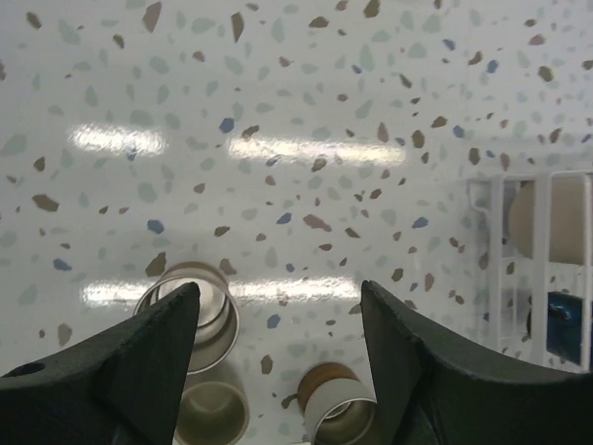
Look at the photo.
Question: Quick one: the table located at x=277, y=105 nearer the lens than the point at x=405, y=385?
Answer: no

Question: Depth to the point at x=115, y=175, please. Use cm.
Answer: 34.0 cm

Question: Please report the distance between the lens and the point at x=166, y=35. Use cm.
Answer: 33.8 cm

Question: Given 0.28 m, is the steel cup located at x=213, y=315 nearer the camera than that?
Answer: no

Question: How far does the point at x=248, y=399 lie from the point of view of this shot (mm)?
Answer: 384 mm

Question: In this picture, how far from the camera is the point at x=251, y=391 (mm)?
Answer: 384 mm

